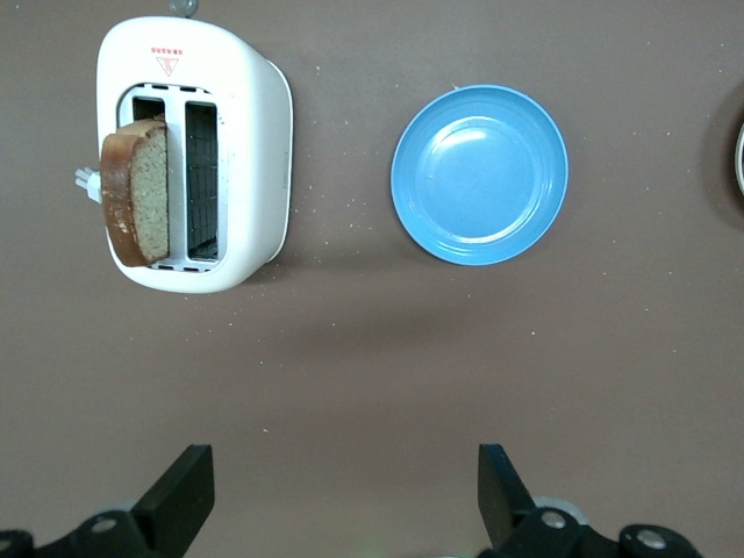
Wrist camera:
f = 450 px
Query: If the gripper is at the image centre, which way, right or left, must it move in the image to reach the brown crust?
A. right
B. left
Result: B
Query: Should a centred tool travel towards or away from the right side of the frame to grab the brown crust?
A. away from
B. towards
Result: A
